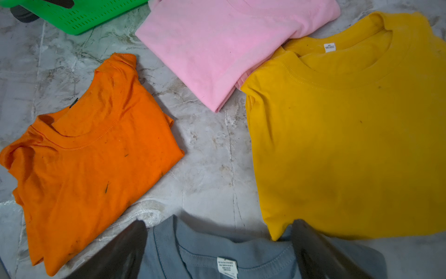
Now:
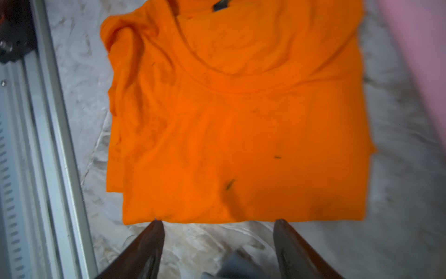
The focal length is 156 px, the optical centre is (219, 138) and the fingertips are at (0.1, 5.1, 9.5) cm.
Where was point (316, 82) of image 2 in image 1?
[129, 109]
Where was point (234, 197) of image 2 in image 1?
[111, 194]
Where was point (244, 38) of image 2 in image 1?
[87, 112]
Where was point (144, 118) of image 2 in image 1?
[43, 191]
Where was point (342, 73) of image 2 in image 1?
[138, 98]
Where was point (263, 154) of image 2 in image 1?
[119, 159]
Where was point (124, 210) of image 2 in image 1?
[46, 265]
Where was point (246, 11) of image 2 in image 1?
[83, 100]
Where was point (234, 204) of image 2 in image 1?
[113, 197]
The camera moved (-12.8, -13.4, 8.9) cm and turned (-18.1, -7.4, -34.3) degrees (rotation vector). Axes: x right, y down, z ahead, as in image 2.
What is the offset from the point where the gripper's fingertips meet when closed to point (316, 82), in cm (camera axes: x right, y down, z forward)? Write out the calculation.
In image 1: (129, 109)
Lens distortion: small
Corrected for the turn = (129, 109) rotated by (18.1, 7.4, 34.3) degrees = (191, 11)
Parallax in x = 191 - 316 = -125 px
Pixels from centre = 191 - 219 = -28 px
Depth = (focal length × move right - pixels from centre × move ahead) / parallax = (156 × (-12.8) - (-28) × 8.9) / (-125) = (-1996.8 - (-249.2)) / (-125) = -1747.6 / (-125) = 14.0 cm
Right of the camera ≈ 8.7 cm
Down from the camera ≈ -4.7 cm
Offset = (right, down, depth) - fingertips = (8.7, -4.7, 14.0) - (0.1, 5.1, 9.5) = (8.6, -9.8, 4.5) cm
Would closing now pinch that exact spot? no
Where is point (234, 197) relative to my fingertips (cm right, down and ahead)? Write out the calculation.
In image 1: (111, 194)
Lens distortion: small
Corrected for the turn = (111, 194) rotated by (18.1, 7.4, 34.3) degrees = (140, 85)
Parallax in y = 85 - 197 = -112 px
Pixels from centre = 85 - 138 = -53 px
Depth = (focal length × move down - pixels from centre × move ahead) / parallax = (156 × (-13.4) - (-53) × 8.9) / (-112) = (-2090.4 - (-471.7)) / (-112) = -1618.7 / (-112) = 14.5 cm
Right of the camera ≈ 1.3 cm
Down from the camera ≈ 5.1 cm
Offset = (right, down, depth) - fingertips = (1.3, 5.1, 14.5) - (0.1, 5.1, 9.5) = (1.2, 0.0, 5.0) cm
Would closing now pinch that exact spot? no
